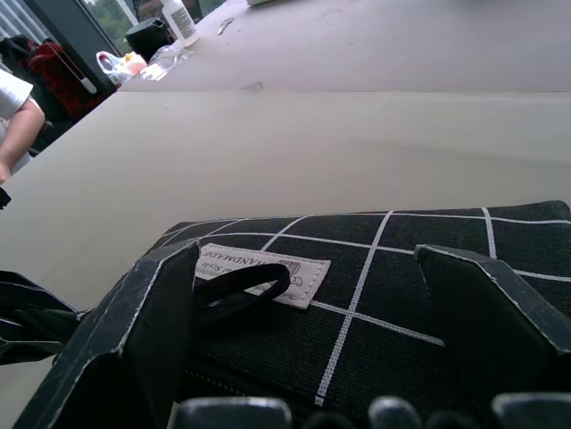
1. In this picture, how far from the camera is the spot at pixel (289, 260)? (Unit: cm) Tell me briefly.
About 13.1 cm.
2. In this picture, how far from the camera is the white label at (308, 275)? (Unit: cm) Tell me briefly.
About 12.1 cm.
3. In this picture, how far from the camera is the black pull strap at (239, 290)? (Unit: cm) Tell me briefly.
About 12.2 cm.
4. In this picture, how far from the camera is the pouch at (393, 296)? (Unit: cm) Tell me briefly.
About 10.5 cm.
